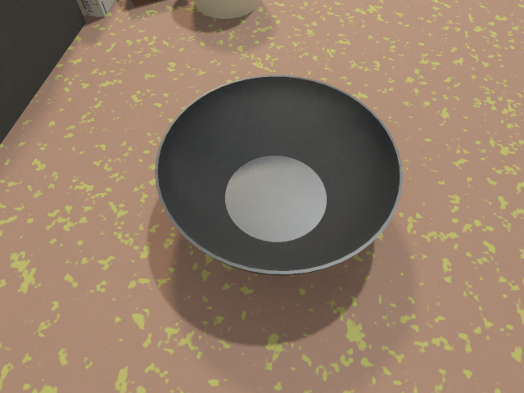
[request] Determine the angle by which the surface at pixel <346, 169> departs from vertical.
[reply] approx. 48°
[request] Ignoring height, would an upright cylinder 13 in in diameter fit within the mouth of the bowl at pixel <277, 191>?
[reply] no
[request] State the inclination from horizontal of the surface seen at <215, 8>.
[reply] approx. 83°
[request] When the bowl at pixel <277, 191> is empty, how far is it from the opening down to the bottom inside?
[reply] approx. 2 in
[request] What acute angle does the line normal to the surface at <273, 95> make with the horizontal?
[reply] approx. 31°
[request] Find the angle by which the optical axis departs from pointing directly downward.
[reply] approx. 32°
